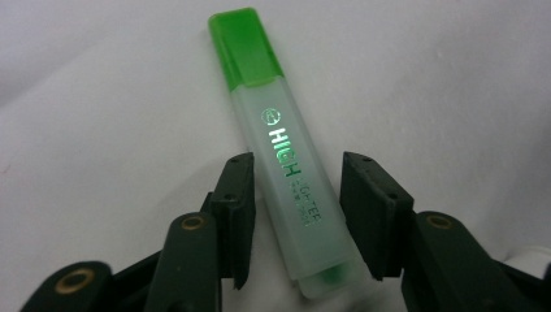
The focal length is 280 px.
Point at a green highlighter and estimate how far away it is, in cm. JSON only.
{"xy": [315, 239], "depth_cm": 8.3}
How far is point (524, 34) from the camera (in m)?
0.153
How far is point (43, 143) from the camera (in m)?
0.114
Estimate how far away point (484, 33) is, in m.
0.151
